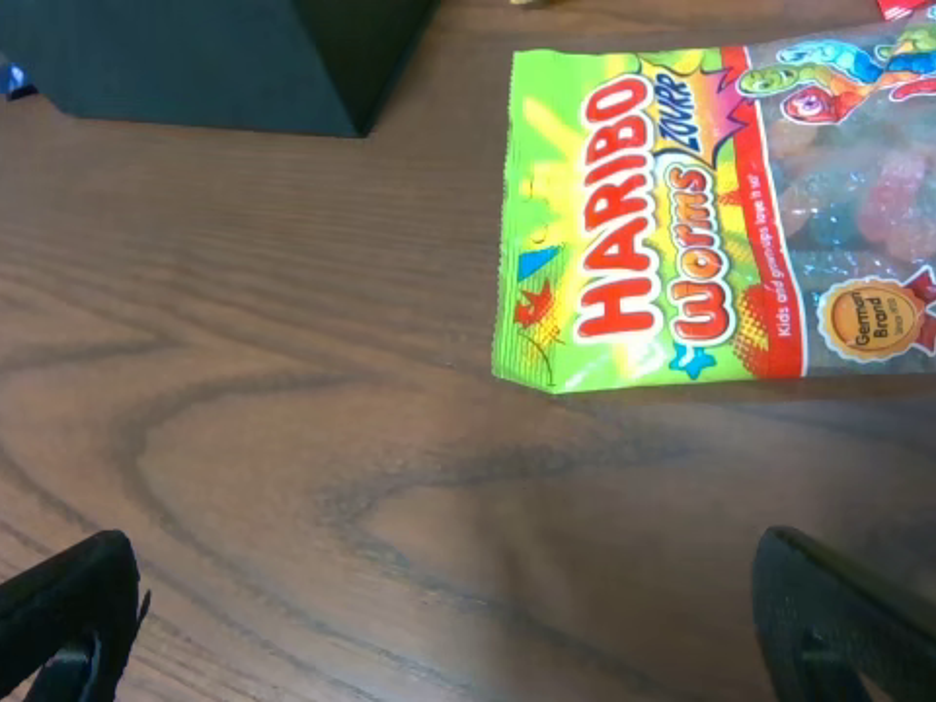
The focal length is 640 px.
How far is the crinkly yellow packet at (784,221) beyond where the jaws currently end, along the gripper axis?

11.9 centimetres

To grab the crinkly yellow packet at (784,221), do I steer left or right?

Right

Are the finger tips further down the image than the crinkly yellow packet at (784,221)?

Yes

